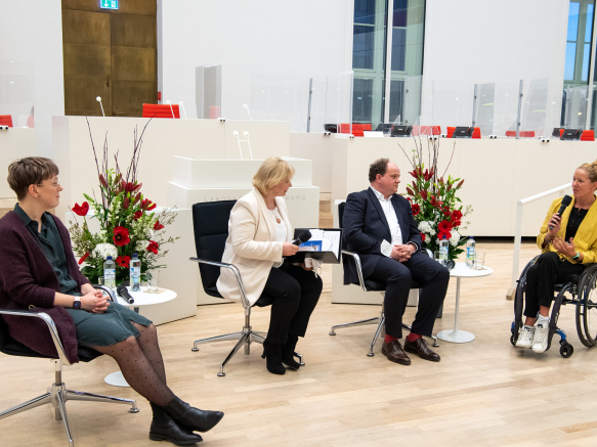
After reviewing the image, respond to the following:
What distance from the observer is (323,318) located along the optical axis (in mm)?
5286

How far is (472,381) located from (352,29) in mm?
10440

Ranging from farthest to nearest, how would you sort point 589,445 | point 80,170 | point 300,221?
point 80,170, point 300,221, point 589,445

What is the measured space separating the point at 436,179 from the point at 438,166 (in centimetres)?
340

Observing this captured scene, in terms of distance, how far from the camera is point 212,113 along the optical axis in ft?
30.8

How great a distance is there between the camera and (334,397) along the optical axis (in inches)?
148

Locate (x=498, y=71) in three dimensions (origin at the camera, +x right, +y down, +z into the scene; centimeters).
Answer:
(404, -309, 1452)

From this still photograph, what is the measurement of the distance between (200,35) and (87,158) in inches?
211

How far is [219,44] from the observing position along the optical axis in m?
12.4

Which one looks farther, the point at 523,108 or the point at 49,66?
the point at 49,66

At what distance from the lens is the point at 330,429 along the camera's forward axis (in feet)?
11.0

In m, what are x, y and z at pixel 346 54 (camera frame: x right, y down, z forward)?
(0.90, -3.15, 13.45)

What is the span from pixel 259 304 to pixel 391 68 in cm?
1094

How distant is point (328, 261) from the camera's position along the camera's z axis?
13.3ft

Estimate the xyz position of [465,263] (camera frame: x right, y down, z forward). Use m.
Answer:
(1.15, 0.28, 4.95)

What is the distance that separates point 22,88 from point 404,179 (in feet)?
16.1

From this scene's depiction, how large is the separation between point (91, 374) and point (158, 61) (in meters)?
9.05

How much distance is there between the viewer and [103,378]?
3963 millimetres

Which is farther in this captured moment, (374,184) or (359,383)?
(374,184)

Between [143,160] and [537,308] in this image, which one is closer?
[537,308]

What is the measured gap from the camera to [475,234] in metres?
8.72

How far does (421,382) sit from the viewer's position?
13.2 ft

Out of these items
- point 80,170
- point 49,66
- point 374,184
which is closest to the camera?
point 374,184
